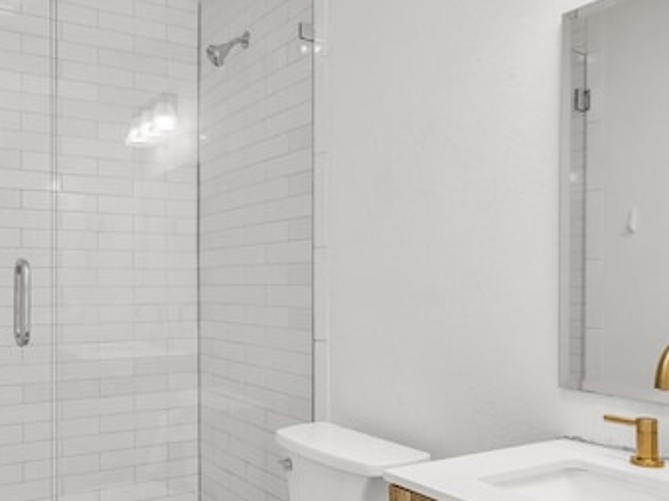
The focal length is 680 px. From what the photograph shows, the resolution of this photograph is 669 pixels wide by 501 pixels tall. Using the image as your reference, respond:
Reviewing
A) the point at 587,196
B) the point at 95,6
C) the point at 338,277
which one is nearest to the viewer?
the point at 587,196

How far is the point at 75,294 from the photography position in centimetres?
244

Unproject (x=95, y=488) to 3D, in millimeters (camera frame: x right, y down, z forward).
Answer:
(-906, 902, 2442)

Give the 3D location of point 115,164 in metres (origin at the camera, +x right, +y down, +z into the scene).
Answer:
(-0.85, -0.33, 2.56)

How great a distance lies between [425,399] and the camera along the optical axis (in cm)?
181

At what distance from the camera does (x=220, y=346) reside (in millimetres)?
2588

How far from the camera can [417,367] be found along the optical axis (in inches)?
72.5

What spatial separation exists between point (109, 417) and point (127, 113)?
1175 mm

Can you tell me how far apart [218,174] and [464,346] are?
1310 mm

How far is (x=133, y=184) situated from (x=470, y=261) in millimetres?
1452

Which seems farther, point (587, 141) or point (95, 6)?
point (95, 6)

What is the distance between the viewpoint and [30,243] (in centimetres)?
239

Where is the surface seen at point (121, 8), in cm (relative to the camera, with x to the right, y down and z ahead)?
(-83, -93, 260)

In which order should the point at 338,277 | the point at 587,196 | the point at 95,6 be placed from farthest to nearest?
the point at 95,6
the point at 338,277
the point at 587,196

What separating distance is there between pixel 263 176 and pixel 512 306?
1.15m

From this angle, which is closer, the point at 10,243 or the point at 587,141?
the point at 587,141

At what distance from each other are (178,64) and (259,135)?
505 mm

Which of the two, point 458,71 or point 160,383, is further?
point 160,383

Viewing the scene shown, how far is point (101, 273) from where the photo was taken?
252 cm

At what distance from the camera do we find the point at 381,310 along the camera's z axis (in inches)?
77.5

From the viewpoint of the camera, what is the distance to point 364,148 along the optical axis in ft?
6.76

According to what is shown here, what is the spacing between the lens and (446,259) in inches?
69.6

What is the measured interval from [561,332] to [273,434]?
1.20m
